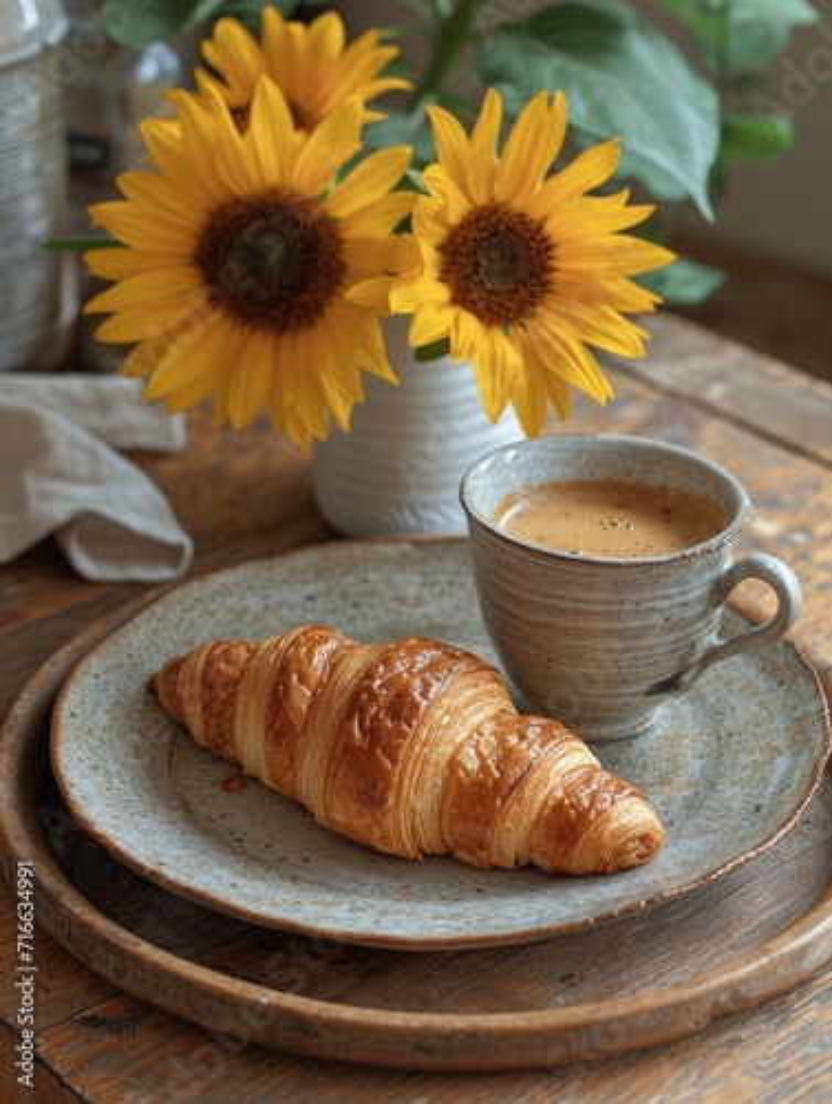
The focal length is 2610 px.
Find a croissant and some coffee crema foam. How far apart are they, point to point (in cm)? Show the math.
Croissant: at (409, 749), depth ~ 79.9 cm
Coffee crema foam: at (608, 517), depth ~ 87.3 cm
Gap across the image ~ 9.8 cm
Depth gap = 87.3 - 79.9 = 7.4 cm
Distance = sqrt(gap across the image**2 + depth gap**2) = sqrt(9.8**2 + 7.4**2) = 12.3 cm
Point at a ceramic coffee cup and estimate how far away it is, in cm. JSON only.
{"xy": [603, 599], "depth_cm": 82.5}
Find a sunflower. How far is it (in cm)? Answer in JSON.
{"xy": [250, 263], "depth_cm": 89.5}
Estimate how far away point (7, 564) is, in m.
1.000
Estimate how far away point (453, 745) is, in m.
0.804
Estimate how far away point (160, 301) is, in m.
0.906
